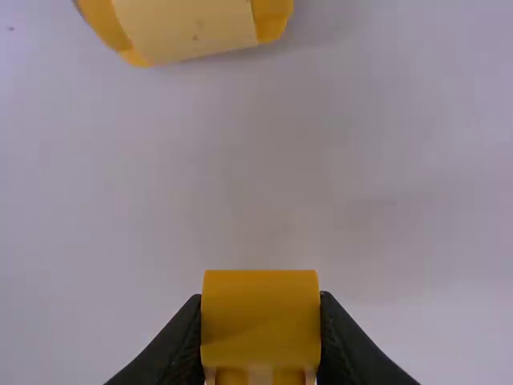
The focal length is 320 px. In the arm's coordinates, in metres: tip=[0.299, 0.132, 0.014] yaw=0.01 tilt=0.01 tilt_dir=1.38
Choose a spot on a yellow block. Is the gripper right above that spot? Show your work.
Yellow block: at (260, 322)
Where the gripper would land: (259, 311)
Error right in the picture ≈ 0.001 m
Error up in the picture ≈ 0.007 m (measured parallel to the ground, though from here the point appears below the landing spot)
Picture right, in the arm's axes = (cos(yaw), sin(yaw)) = (cos(0.01), sin(0.01)) = (1.000, 0.010)
Picture up, in the arm's axes = (-sin(yaw), cos(yaw)) = (-0.010, 1.000)
Move = error right · picture right + error up · picture up = 0.001 · (1.000, 0.010) + 0.007 · (-0.010, 1.000) = (0.001, 0.007) m
New position = tip + move = (0.299, 0.132) + (0.001, 0.007) = (0.300, 0.139) m
Distance to move = √(0.001² + 0.007²) = 0.007 m
Lined up (within 0.02 m)? 0.007 < 0.02, so yes
